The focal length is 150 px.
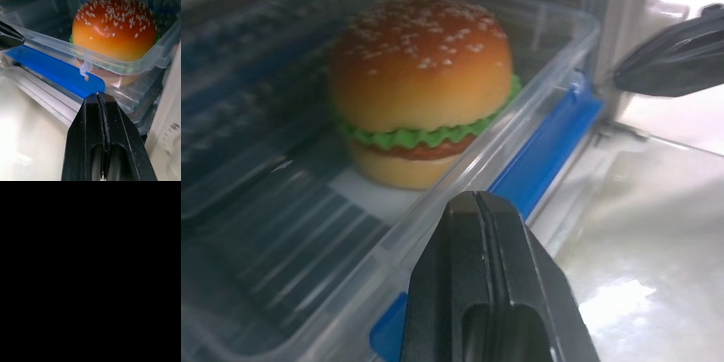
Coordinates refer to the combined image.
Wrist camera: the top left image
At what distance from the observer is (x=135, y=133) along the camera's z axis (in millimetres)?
66

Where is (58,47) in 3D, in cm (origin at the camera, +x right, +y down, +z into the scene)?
(-2.7, -3.7, 12.6)

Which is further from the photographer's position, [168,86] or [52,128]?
[52,128]

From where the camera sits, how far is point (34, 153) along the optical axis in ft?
0.580

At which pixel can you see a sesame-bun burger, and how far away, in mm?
(115, 28), 135 mm

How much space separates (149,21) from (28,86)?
17.1 centimetres

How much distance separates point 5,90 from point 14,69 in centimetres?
5.6

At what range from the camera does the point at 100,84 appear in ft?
0.423

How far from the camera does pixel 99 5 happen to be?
14.6cm

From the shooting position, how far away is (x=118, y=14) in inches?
5.45

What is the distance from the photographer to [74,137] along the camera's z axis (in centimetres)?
6.3

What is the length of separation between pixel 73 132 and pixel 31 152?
0.463ft

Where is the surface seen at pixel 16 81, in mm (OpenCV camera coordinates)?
(-113, -14, 226)

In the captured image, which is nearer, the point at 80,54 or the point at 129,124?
the point at 129,124

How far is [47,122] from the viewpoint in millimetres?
208

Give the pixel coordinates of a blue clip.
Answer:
(54, 73)

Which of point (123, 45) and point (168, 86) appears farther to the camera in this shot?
point (123, 45)

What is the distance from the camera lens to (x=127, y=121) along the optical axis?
7.0cm

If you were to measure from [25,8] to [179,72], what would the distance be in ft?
0.810
